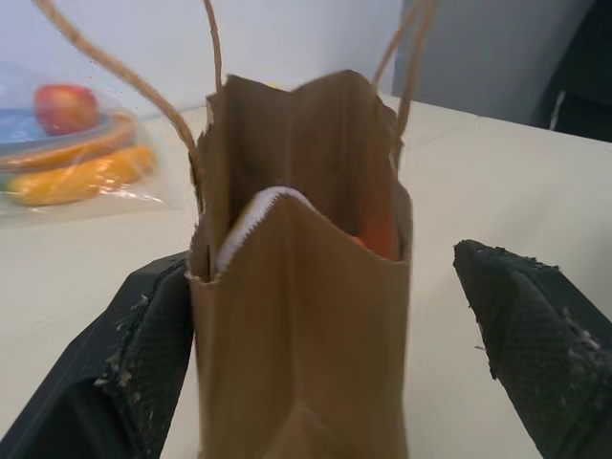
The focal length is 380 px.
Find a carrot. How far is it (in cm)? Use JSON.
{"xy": [62, 185], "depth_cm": 38.5}
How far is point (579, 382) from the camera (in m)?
0.060
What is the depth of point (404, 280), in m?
0.094
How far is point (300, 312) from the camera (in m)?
0.108
